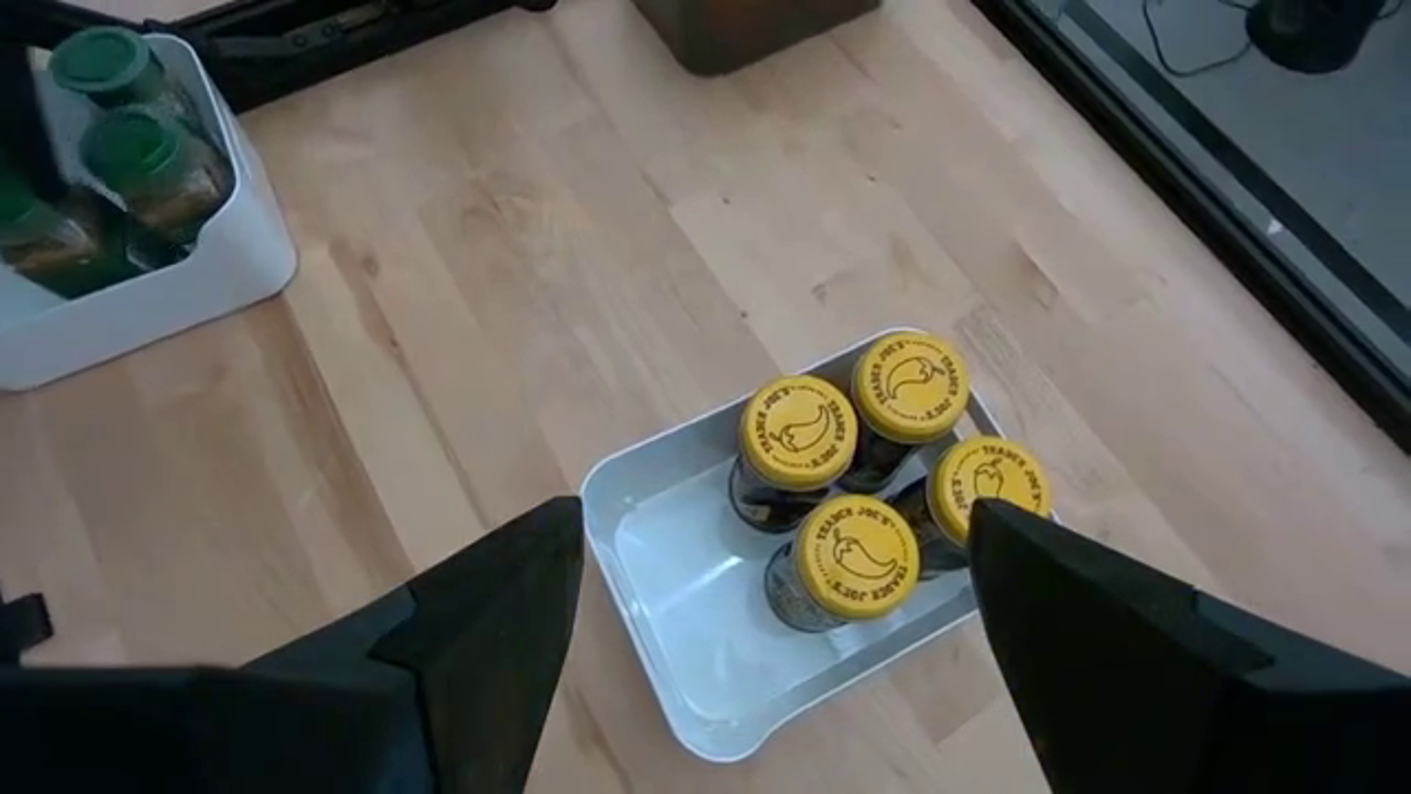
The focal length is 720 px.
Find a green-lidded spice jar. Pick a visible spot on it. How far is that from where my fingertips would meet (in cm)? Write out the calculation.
Where the fingertips would meet: at (779, 525), depth ≈ 10.9 cm
Green-lidded spice jar: at (159, 166), depth ≈ 34.0 cm
Forward = object depth − fingertip depth = 34.0 − 10.9 = 23.1 cm
Right of the fingertips ≈ -27.5 cm
Down from the fingertips ≈ -13.2 cm
Total distance = √(forward² + right² + down²) = √(23.1² + (-27.5)² + (-13.2)²) = 38.3 cm
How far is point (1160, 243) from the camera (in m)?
0.48
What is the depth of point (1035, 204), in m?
0.48
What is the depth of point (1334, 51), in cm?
162.0
